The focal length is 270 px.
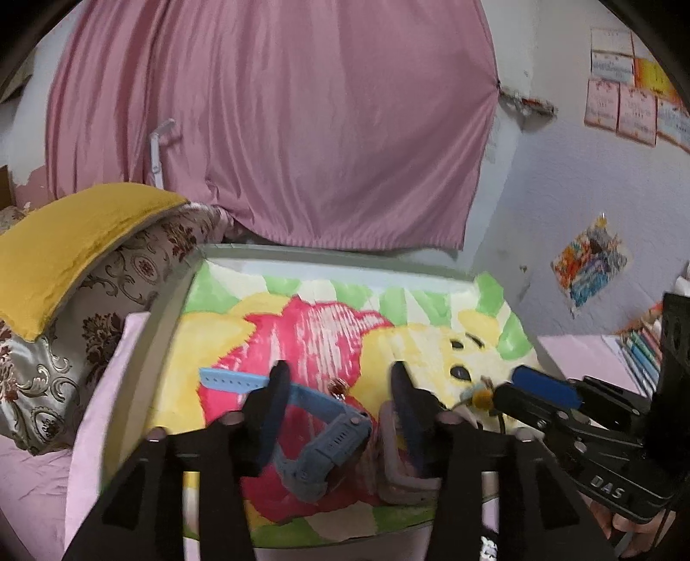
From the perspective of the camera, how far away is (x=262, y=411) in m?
0.083

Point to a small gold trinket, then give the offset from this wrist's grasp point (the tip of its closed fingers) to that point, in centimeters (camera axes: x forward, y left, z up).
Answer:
(337, 387), offset (5.2, 0.2, -2.7)

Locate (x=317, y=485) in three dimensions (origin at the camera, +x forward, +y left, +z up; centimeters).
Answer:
(9.4, 1.0, -7.9)

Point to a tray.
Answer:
[173,298]

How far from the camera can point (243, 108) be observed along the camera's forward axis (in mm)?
847

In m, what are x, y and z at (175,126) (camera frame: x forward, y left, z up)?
(0.829, 0.745, 0.787)

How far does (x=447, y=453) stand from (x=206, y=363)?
168mm

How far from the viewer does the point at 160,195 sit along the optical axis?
0.547 meters

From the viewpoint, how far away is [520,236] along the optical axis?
110.4 centimetres

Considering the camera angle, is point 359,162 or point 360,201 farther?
point 360,201

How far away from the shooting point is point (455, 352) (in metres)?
0.236

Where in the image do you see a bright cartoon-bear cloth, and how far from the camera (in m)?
(328, 328), 0.229 m

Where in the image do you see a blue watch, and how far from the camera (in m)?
[343,440], 0.109 m

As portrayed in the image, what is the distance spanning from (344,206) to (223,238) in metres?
0.570

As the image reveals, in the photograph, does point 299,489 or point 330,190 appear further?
point 330,190

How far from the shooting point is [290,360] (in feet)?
0.634

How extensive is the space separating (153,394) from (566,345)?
0.502 metres

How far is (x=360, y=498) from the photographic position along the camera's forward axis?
11.4 centimetres

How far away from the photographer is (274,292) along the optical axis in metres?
0.258

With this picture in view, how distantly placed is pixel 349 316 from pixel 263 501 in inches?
7.01

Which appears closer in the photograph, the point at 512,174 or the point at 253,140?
the point at 253,140
